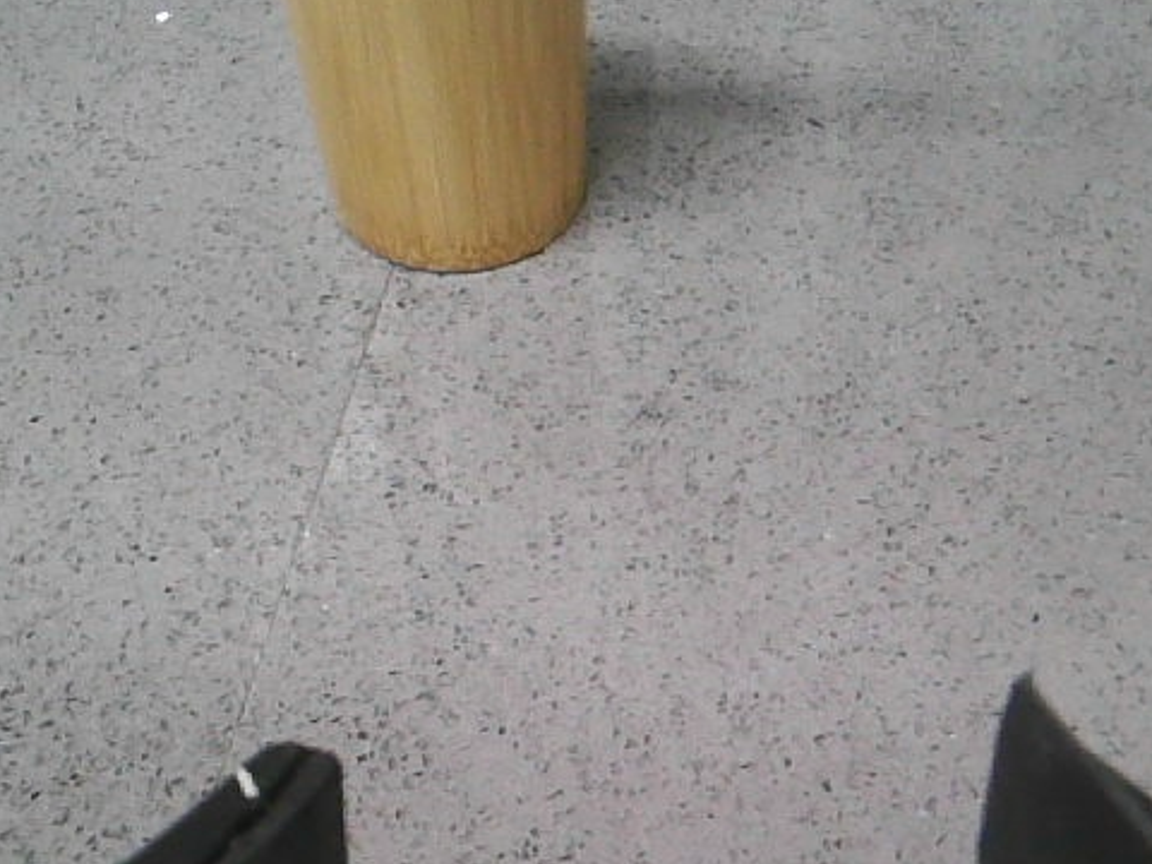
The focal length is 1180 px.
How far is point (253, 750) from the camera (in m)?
0.273
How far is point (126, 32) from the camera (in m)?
0.416
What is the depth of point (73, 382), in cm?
33.0
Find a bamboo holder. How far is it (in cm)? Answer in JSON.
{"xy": [442, 54], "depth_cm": 29.2}
